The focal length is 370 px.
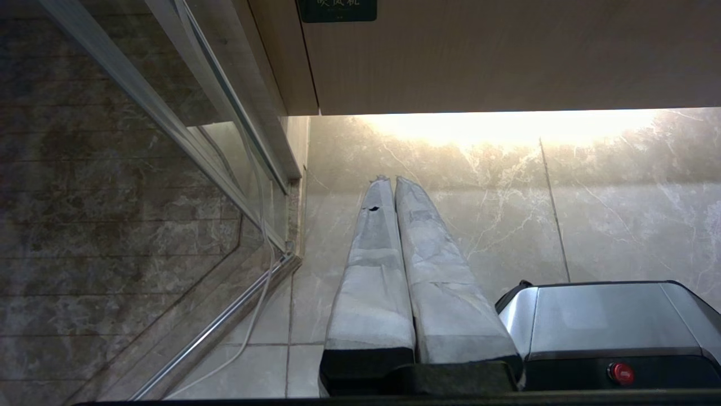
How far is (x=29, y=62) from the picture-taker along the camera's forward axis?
2.952 feet

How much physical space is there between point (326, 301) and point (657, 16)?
2.196ft

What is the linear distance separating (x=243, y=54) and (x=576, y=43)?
45.0 centimetres

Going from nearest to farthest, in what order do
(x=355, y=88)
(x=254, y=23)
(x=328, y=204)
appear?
1. (x=254, y=23)
2. (x=355, y=88)
3. (x=328, y=204)

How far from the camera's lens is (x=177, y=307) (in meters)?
0.683

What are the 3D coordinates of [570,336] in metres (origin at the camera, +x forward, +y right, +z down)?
(0.464, 0.276, 0.167)

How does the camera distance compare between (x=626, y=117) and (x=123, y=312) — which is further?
(x=626, y=117)

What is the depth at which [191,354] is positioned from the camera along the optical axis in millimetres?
654

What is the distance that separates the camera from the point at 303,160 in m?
0.774

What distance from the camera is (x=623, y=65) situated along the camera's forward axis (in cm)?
54.4

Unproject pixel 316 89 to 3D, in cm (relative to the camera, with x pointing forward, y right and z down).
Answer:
(57.7, -6.5, -18.8)

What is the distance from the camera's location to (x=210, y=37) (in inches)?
15.19

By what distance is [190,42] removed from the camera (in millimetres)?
345

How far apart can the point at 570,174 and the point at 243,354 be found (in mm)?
789

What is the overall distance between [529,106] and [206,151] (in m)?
0.534

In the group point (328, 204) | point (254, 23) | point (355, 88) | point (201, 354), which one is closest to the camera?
point (254, 23)

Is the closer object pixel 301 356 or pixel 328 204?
pixel 301 356

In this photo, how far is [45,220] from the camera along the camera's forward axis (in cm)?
75.0

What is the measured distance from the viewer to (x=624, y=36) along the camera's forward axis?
489 mm

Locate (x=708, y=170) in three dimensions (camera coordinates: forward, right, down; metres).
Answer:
(0.817, 0.803, -0.087)

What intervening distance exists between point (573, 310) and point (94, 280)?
32.67 inches

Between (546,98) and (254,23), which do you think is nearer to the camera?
(254,23)

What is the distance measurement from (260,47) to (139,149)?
49.3 centimetres
